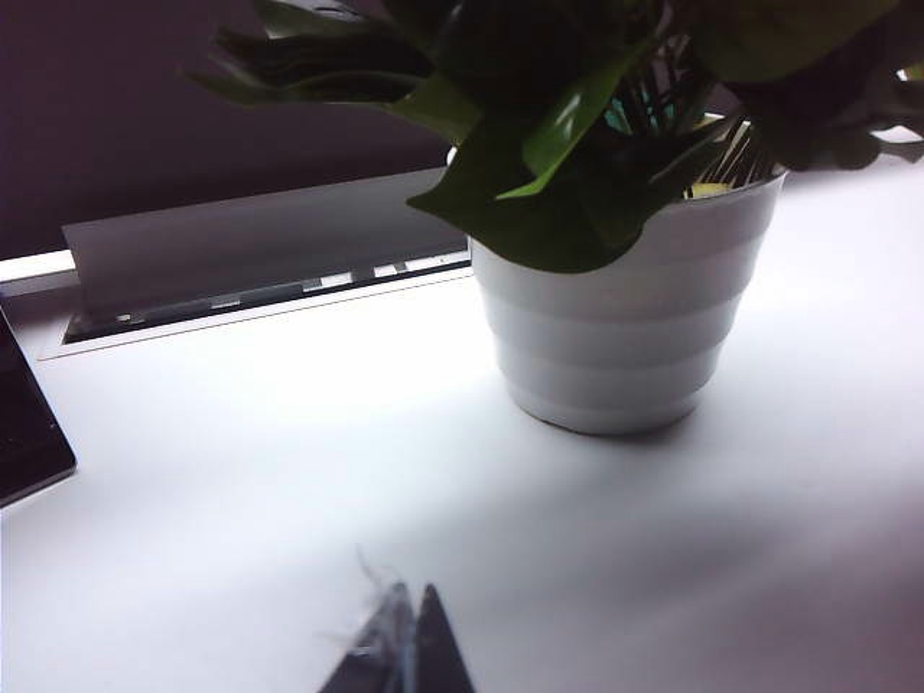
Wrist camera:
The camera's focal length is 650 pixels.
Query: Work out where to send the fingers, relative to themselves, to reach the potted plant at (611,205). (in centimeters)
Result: 4.6 to the right, 2.6 up, 11.2 forward
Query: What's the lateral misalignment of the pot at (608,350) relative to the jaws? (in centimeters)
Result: 6.9 to the right
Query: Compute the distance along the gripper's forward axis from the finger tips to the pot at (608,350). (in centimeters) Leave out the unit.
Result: 19.7
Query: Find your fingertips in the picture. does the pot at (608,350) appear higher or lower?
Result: higher
